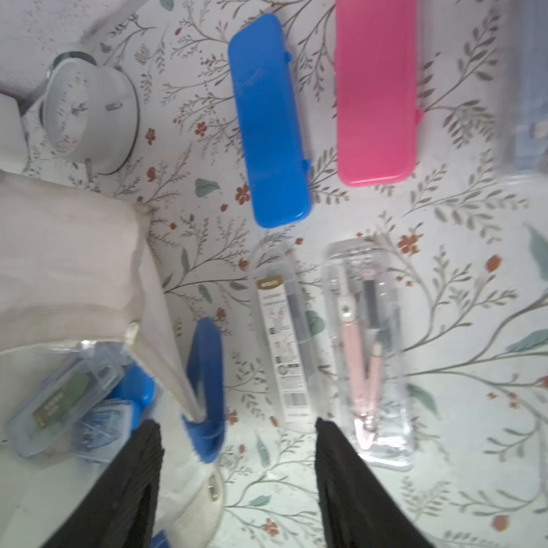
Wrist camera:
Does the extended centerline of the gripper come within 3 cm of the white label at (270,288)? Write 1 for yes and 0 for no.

0

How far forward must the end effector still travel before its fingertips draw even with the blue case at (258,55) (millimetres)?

249 mm

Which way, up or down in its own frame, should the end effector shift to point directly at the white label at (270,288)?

down

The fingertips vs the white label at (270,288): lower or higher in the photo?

lower

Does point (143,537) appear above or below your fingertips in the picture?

below

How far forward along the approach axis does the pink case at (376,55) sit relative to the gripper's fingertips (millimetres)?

191 mm

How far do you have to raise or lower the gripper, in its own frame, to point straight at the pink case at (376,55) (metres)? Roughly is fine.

0.11 m up

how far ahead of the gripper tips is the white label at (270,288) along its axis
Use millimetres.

161 mm

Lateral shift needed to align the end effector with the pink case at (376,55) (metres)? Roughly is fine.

0.09 m to the right

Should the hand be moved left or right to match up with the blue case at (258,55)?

right

